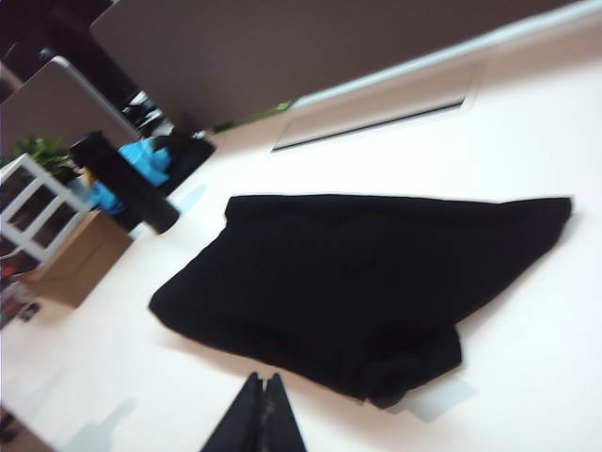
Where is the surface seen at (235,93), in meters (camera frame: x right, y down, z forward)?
(-0.156, -0.287, 0.942)

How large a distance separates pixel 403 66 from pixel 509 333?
21.85 inches

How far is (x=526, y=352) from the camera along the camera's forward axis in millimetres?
319

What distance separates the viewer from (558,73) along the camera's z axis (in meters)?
0.512

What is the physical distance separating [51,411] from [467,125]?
2.328 ft

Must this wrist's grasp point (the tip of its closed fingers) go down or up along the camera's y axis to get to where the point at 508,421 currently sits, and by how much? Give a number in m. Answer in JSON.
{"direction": "down", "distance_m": 0.098}

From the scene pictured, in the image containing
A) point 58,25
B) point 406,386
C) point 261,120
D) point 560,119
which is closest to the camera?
point 406,386

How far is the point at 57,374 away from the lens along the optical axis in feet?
2.287

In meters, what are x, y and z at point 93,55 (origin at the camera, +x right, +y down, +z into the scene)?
(-0.688, -0.547, 1.389)

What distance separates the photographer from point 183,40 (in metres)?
0.878

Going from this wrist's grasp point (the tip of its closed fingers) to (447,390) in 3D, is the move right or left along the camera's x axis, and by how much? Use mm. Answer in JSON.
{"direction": "right", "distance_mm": 118}

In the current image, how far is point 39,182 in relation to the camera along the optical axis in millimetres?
843

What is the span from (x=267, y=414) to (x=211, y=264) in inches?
22.10

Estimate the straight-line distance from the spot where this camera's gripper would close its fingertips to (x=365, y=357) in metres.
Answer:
0.247

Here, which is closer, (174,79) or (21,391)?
(21,391)

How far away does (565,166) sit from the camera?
0.416 metres

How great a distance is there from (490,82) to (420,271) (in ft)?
1.056

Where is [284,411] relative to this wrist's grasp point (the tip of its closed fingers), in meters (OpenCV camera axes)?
(0.005, -0.001, -0.012)

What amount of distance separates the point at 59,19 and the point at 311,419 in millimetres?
1458

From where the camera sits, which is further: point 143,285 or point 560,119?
point 143,285

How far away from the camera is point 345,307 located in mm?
428

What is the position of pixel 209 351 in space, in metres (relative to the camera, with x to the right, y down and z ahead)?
(-0.118, 0.155, 0.522)

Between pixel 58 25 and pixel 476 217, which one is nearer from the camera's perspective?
pixel 476 217

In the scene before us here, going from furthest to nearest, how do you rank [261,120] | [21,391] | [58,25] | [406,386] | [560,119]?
[58,25] → [261,120] → [21,391] → [560,119] → [406,386]

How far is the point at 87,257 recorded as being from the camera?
0.846m

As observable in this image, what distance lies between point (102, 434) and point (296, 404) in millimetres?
290

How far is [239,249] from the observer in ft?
2.041
